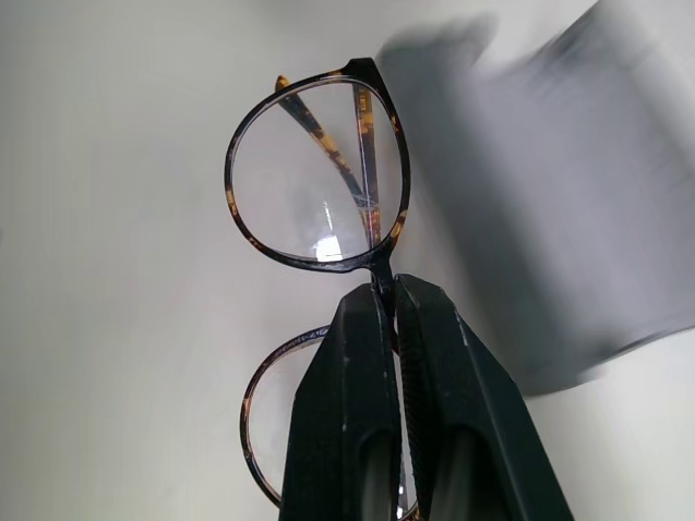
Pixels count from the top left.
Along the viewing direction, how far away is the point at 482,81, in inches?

That's 8.6 inches.

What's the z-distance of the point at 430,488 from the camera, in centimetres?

Looks like 6.6 centimetres.

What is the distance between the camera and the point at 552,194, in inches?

Estimated at 7.9 inches.

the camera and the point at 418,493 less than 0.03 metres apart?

Nope.

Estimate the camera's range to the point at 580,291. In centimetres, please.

Depth: 18.5 centimetres.

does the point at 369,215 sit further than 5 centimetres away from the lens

Yep.

